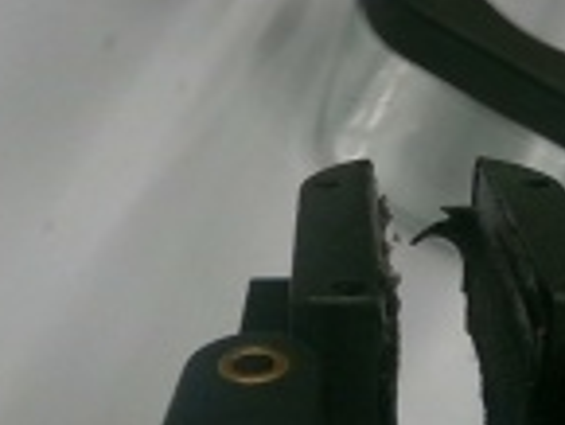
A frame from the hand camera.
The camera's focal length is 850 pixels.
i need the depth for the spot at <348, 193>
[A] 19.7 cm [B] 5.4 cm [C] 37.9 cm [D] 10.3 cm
D
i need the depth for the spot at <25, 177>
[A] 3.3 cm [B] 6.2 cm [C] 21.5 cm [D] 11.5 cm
C
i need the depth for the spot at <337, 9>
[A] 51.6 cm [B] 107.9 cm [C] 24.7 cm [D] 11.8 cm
C
